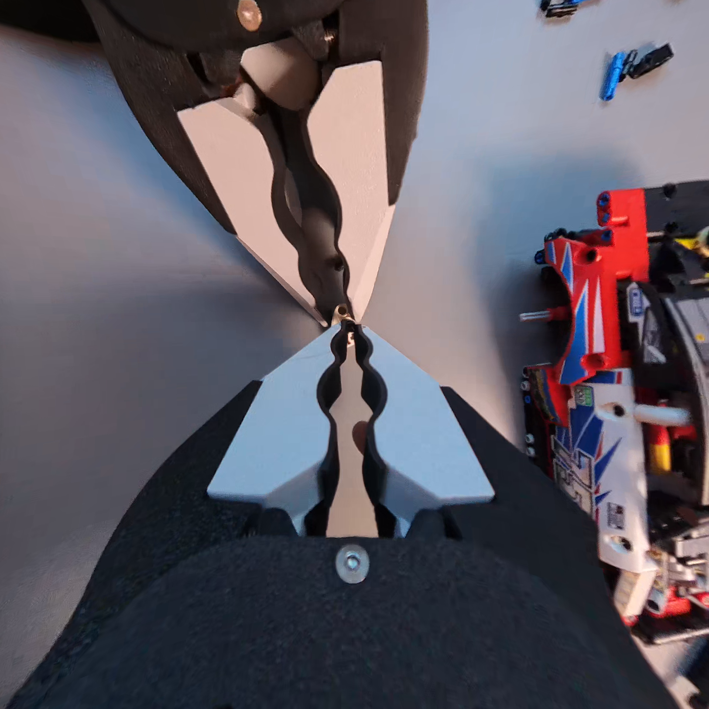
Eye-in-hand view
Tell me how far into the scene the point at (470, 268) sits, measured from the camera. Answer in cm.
I'd say 17.6 cm.
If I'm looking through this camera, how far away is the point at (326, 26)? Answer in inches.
The point at (326, 26) sits about 3.4 in away.
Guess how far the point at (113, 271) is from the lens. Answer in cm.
The depth is 15.9 cm.
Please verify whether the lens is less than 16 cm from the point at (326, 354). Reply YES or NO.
YES.
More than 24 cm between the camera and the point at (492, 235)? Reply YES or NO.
NO.
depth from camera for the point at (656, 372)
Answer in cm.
Its depth is about 12.4 cm.
